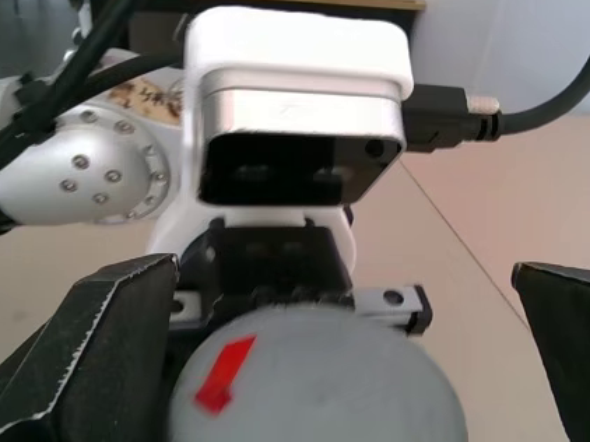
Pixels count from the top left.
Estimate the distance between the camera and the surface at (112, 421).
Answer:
The surface at (112, 421) is at a depth of 0.069 m.
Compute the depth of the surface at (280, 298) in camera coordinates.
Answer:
The surface at (280, 298) sits 0.134 m from the camera.
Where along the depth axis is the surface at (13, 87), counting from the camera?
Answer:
The image puts the surface at (13, 87) at a depth of 0.203 m.
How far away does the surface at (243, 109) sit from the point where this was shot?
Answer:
The estimated depth of the surface at (243, 109) from the camera is 0.104 m.
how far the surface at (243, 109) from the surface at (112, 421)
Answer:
The actual distance between the surface at (243, 109) and the surface at (112, 421) is close to 0.059 m.
